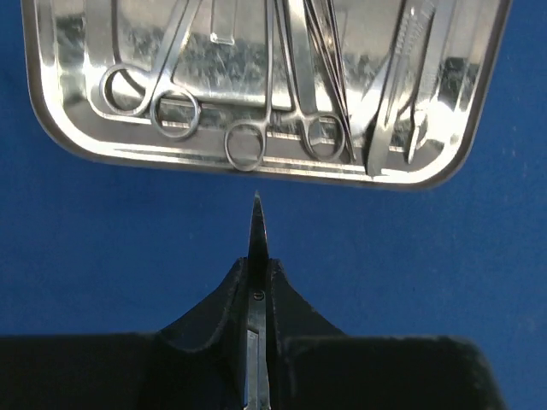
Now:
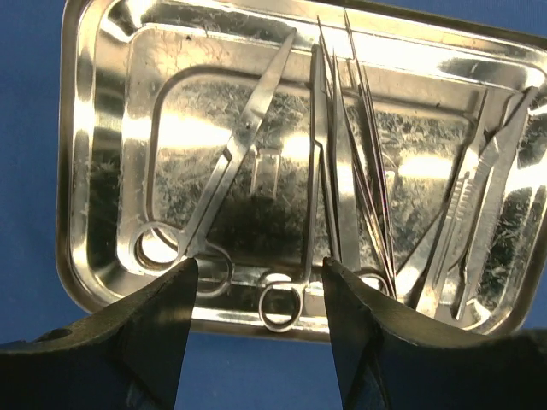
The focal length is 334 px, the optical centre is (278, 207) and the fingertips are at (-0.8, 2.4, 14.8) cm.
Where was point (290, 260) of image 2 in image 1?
[252, 101]
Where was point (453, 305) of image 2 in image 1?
[405, 147]
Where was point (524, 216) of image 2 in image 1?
[467, 59]
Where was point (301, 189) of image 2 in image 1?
[258, 29]
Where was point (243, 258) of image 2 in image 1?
[208, 100]
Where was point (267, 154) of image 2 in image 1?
out of view
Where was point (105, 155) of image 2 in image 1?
out of view
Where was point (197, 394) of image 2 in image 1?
[175, 236]
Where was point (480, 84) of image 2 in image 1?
out of view
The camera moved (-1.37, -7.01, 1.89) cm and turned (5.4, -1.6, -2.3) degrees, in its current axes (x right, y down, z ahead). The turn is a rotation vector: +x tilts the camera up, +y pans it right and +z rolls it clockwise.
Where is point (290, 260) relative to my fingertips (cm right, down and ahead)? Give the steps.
In image 1: (252, 101)
Lens distortion: small
With the camera's turn undone = (252, 101) rotated by (-5.4, 1.6, 2.3) degrees = (265, 134)
Parallax in y = 134 − 260 = -126 px
Pixels from centre = 134 − 207 = -73 px
Depth = (focal length × move down − pixels from centre × move ahead) / parallax = (334 × (-7.01) − (-73) × 1.89) / (-126) = (-2341.34 − (-137.97)) / (-126) = -2203.37 / (-126) = 17.5 cm
Right of the camera = (x − centre x) × depth / focal length = (290 − 278) × 17.5 / 334 = 0.6 cm
Down from the camera = (y − centre y) × depth / focal length = (260 − 207) × 17.5 / 334 = 2.8 cm
Offset = (right, down, depth) − fingertips = (0.6, 2.8, 17.5) − (-0.8, 2.4, 14.8) = (1.4, 0.4, 2.7) cm
Between the fingers? no
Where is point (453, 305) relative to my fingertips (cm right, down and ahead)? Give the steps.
In image 1: (405, 147)
Lens distortion: small
With the camera's turn undone = (405, 147) rotated by (-5.4, 1.6, 2.3) degrees = (416, 184)
Parallax in y = 184 − 305 = -121 px
Pixels from centre = 184 − 207 = -23 px
Depth = (focal length × move down − pixels from centre × move ahead) / parallax = (334 × (-7.01) − (-23) × 1.89) / (-121) = (-2341.34 − (-43.47)) / (-121) = -2297.87 / (-121) = 19.0 cm
Right of the camera = (x − centre x) × depth / focal length = (453 − 278) × 19.0 / 334 = 10.0 cm
Down from the camera = (y − centre y) × depth / focal length = (305 − 207) × 19.0 / 334 = 5.6 cm
Offset = (right, down, depth) − fingertips = (10.0, 5.6, 19.0) − (-0.8, 2.4, 14.8) = (10.8, 3.2, 4.2) cm
Between the fingers? no
